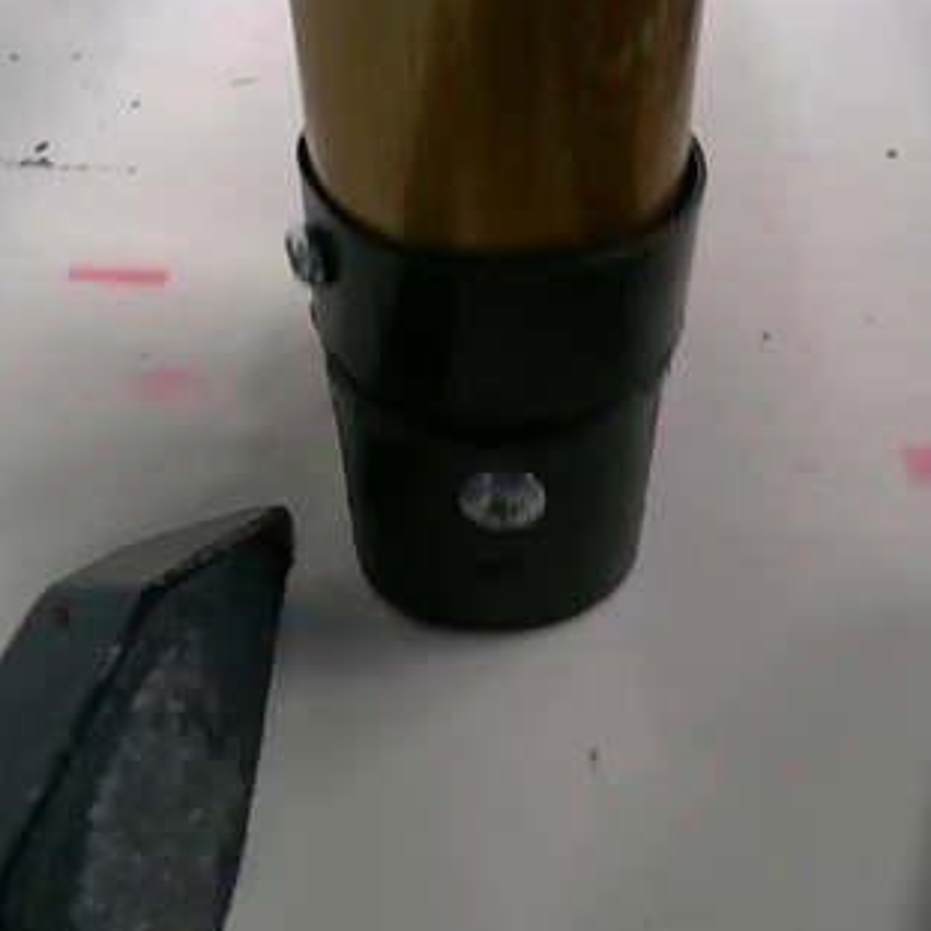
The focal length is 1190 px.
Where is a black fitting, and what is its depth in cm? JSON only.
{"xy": [495, 378], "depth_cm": 8.2}
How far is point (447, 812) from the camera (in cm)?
9.1
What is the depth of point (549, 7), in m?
0.065
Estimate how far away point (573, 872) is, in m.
0.088
